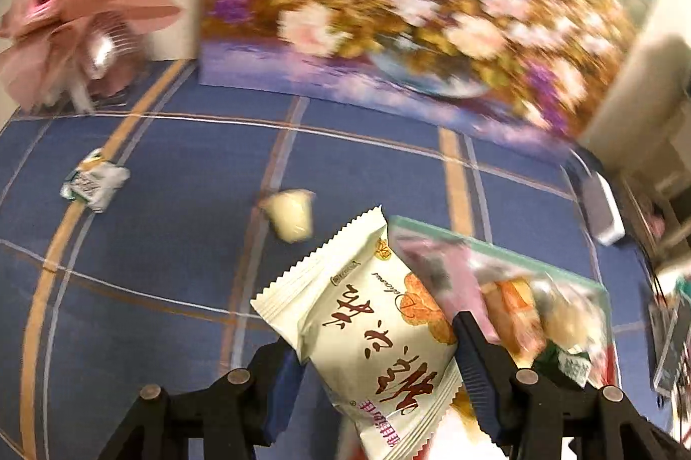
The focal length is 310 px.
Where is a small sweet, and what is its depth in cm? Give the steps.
Location: (286, 209)
Endpoints: (286, 190), (286, 242)
Apparent size = 242 - 190 = 52 px
Actual size ~ 4.3 cm
Distance = focal length * actual size / apparent size = 310 * 4.3 / 52 = 25.6 cm
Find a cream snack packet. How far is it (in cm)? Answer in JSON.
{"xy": [351, 309], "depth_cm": 9.8}
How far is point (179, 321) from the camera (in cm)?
20.2
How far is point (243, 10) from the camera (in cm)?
27.3
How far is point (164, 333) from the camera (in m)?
0.19
